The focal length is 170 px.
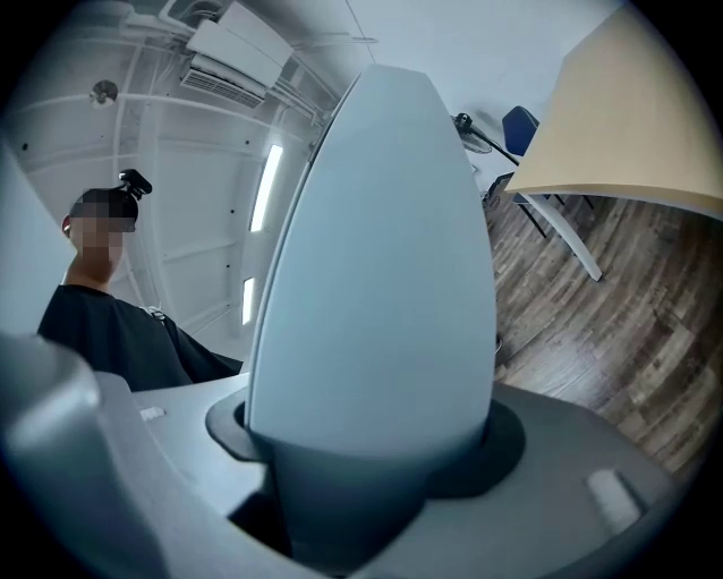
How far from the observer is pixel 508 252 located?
5.246 ft

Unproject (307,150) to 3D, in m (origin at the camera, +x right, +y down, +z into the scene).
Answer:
(-1.063, -2.761, 2.744)

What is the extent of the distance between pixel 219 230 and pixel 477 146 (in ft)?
13.49

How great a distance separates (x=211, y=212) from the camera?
214.9 cm

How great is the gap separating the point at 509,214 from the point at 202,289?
549.9 cm

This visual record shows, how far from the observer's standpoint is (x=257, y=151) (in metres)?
2.04

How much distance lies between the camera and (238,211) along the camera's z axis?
2.56 meters

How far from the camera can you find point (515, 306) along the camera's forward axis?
1195 mm

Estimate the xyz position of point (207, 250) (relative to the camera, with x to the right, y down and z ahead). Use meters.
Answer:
(-2.836, -0.706, 2.491)

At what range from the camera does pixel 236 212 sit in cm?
256.7

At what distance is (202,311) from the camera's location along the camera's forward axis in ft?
9.74

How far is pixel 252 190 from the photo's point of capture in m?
2.36

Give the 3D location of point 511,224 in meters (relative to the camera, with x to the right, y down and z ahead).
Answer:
(1.916, -0.819, 1.694)

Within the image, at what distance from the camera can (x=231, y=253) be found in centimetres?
302.6
